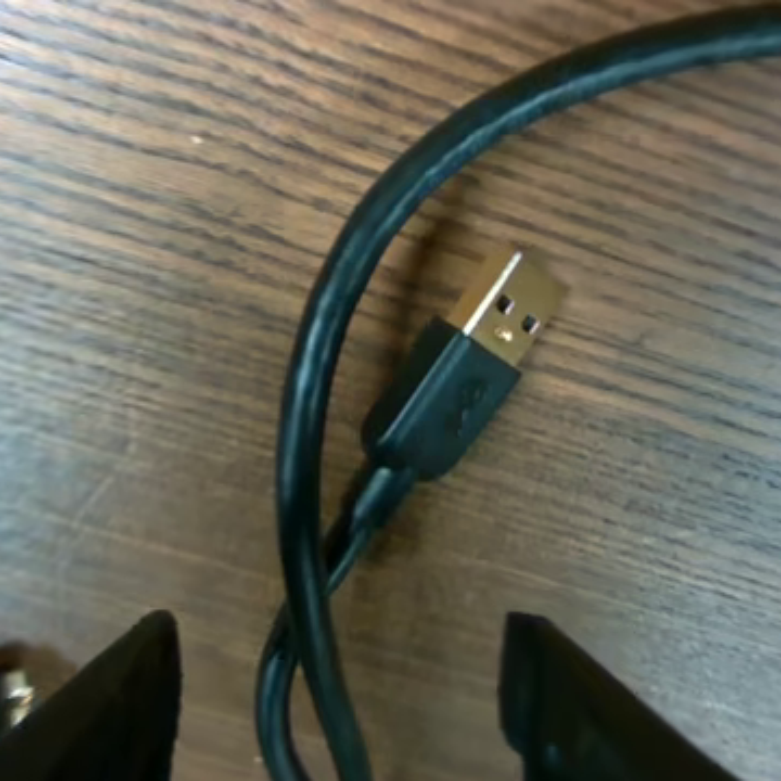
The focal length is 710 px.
Input: length the black USB plug at (437, 404) please
Use inches. Leave out the unit.
Output: 1.3
Input: Ignore everything else; how wide is the black USB plug at (437, 404)? Use inches. Leave out the unit.
Output: 0.6
Input: What's the camera depth reading for the black USB plug at (437, 404)? Use inches. Leave out the unit.
Output: 3.7
